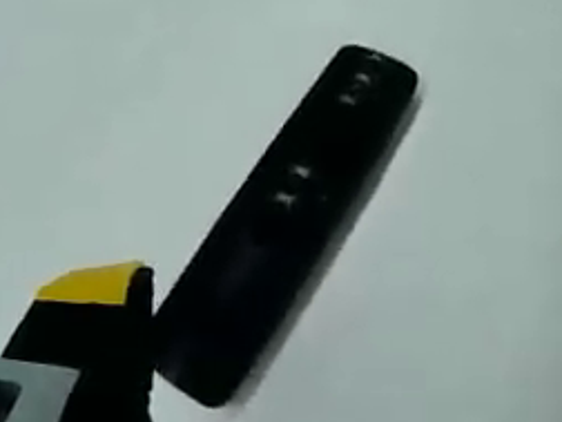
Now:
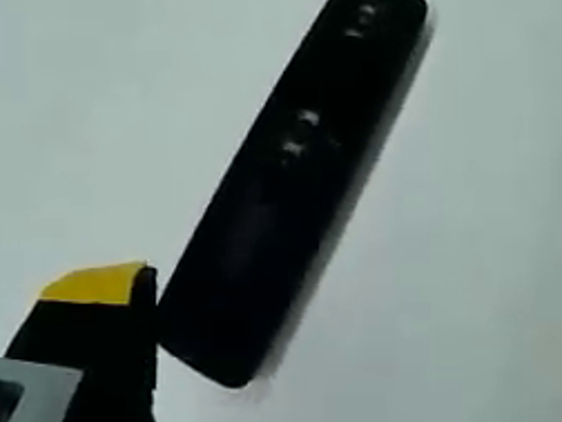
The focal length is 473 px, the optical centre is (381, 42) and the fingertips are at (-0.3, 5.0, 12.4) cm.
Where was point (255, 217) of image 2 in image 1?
[247, 257]
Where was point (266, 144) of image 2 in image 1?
[259, 196]
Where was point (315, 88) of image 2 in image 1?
[308, 146]
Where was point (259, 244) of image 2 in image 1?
[250, 280]
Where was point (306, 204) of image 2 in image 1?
[293, 250]
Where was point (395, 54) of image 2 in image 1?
[386, 118]
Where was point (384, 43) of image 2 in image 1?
[376, 108]
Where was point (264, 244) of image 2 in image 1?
[254, 280]
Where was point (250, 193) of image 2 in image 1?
[242, 238]
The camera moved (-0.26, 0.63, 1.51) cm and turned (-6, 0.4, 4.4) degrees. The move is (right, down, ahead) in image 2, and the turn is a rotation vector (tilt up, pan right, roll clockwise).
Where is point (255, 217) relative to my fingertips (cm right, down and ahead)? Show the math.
Same point in image 1: (247, 257)
Lens distortion: too large to triangulate
Depth ≈ 13.5 cm
Right of the camera ≈ -3.9 cm
Down from the camera ≈ 5.4 cm
From the fingertips = (right, down, depth) - fingertips = (-3.9, 5.4, 13.5) - (-0.3, 5.0, 12.4) = (-3.6, 0.4, 1.1) cm
Between the fingers? maybe
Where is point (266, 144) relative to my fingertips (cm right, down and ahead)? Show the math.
Same point in image 1: (259, 196)
Lens distortion: too large to triangulate
Depth ≈ 14.7 cm
Right of the camera ≈ -3.7 cm
Down from the camera ≈ 3.3 cm
From the fingertips = (right, down, depth) - fingertips = (-3.7, 3.3, 14.7) - (-0.3, 5.0, 12.4) = (-3.4, -1.7, 2.3) cm
Between the fingers? no
